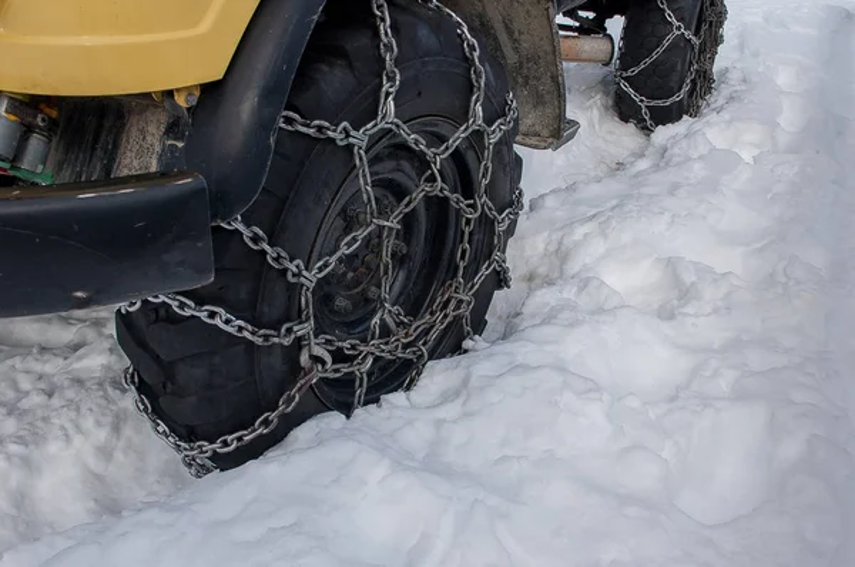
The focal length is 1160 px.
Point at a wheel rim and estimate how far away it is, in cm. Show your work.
Location: (406, 259)
Opposite edges: (338, 408), (438, 117)
Span in the image = sqrt((438 - 338)^2 + (408 - 117)^2) = 308 px
True span: about 53.0 cm
Depth = focal length * true span / span in the image = 1160 * 53.0 / 308 = 199.6 cm
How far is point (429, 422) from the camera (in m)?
1.937
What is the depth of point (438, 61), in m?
1.930
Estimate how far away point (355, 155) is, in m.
1.804
